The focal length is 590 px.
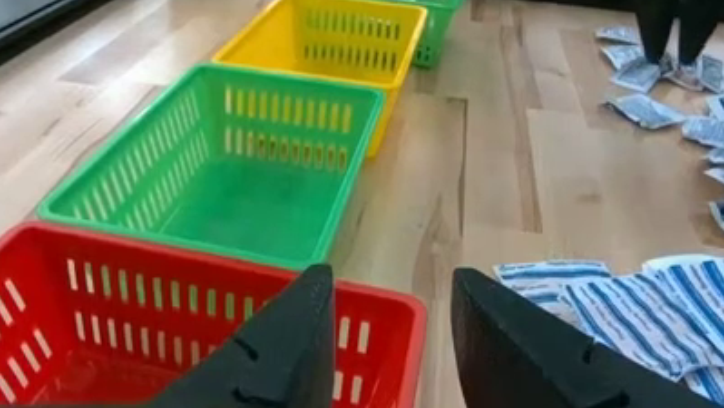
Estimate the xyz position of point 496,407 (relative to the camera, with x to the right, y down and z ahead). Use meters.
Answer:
(0.019, 0.029, 0.085)

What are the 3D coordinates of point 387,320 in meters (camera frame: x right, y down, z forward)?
(0.009, 0.042, 0.214)

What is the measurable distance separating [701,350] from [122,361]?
256 mm

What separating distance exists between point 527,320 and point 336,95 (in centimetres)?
27.4

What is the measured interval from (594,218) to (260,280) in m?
0.235

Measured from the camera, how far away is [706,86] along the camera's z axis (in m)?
0.525

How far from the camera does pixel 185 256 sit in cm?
21.7

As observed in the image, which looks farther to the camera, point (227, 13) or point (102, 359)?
point (227, 13)

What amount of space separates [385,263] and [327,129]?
0.305ft

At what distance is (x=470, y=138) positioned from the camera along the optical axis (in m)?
0.430

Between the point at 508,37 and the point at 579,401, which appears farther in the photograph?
the point at 508,37

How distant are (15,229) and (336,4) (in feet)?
1.007

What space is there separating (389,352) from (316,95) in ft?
0.592

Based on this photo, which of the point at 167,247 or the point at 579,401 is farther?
the point at 167,247

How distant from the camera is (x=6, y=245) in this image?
216mm

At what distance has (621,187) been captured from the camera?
1.286ft

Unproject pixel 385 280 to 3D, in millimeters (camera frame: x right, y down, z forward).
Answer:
(12, 40, 312)

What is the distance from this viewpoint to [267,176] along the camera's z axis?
37.1 cm

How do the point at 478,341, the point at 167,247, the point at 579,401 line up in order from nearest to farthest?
the point at 579,401 → the point at 478,341 → the point at 167,247

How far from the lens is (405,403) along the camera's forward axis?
0.176 meters

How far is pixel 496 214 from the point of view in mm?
362

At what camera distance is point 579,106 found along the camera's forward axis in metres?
0.481

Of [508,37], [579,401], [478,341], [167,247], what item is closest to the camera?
[579,401]
